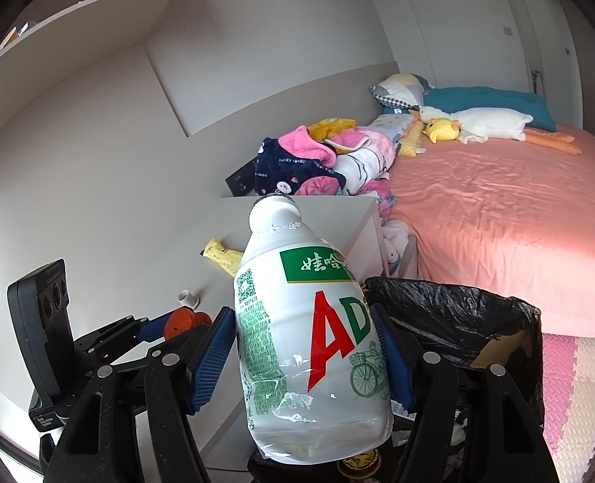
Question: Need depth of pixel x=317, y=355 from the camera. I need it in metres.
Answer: ~0.081 metres.

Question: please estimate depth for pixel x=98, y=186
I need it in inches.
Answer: ~17.2 inches.

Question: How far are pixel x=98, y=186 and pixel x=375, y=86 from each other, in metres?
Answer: ~1.804 metres.

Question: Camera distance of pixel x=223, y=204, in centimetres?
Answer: ~66.8 centimetres.

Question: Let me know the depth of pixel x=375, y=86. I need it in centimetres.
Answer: ~148.7 centimetres.

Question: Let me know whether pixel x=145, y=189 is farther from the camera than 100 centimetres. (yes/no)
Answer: No.

